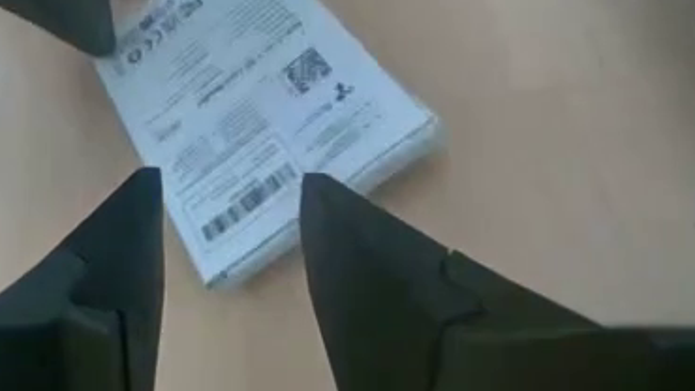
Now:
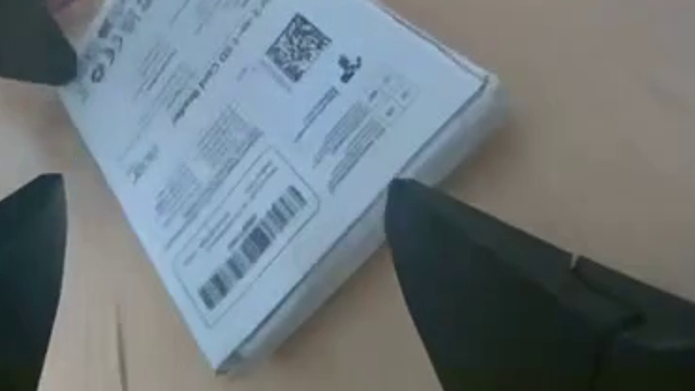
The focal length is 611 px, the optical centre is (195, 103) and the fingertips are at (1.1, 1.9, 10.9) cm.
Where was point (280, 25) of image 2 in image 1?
[297, 52]
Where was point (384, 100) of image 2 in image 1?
[363, 118]
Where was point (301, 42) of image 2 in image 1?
[311, 67]
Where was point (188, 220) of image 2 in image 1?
[201, 176]
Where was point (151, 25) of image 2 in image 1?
[189, 29]
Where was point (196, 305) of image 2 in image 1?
[197, 237]
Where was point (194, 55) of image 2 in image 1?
[224, 59]
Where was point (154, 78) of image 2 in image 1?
[187, 69]
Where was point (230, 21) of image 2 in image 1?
[257, 41]
